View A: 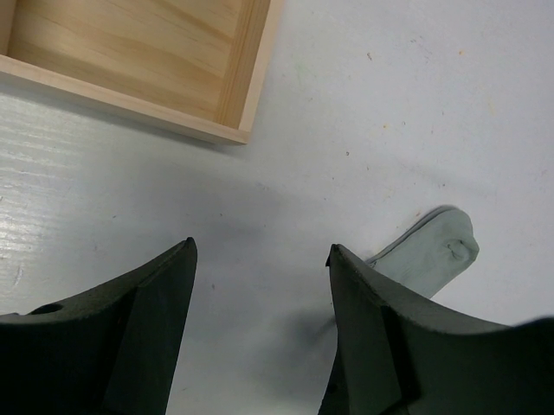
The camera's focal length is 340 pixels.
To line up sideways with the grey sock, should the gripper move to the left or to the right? Right.
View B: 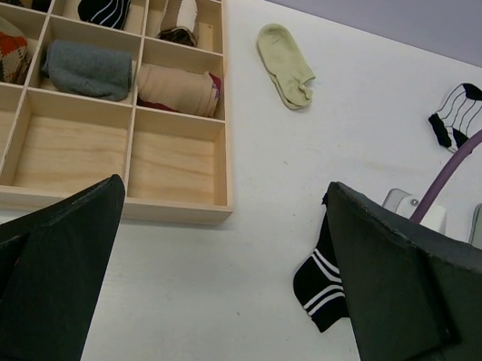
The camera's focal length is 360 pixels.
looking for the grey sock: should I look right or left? Left.
